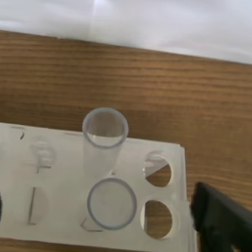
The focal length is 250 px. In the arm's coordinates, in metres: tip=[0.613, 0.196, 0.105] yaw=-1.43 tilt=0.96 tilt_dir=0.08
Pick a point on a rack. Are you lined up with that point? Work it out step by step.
Rack: at (7, 172)
Where the gripper would land if it went straight down: (91, 204)
Gap right in the picture ≈ -0.043 m
Gap up in the picture ≈ 0.013 m
Picture right, in the arm's axes = (cos(yaw), sin(yaw)) = (cos(-1.43), sin(-1.43)) = (0.140, -0.990)
Picture up, in the arm's axes = (-sin(yaw), cos(yaw)) = (0.990, 0.140)
Move = gap right × picture right + gap up × picture up = -0.043 × (0.140, -0.990) + 0.013 × (0.990, 0.140) = (0.007, 0.044) m
New position = tip + move = (0.613, 0.196) + (0.007, 0.044) = (0.620, 0.240) m
Length of the move = √(0.007² + 0.044²) = 0.045 m
Lined up (within 0.02 m)? 0.045 ≥ 0.02, so no
